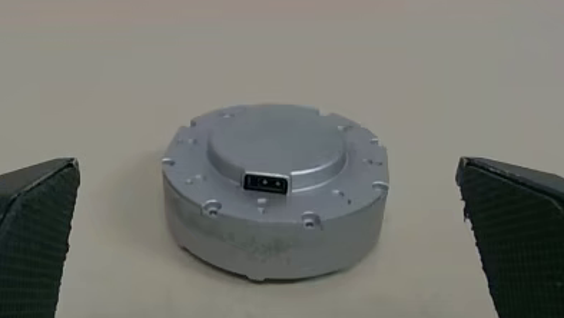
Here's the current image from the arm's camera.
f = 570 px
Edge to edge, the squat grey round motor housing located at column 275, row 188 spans 8.3 cm.
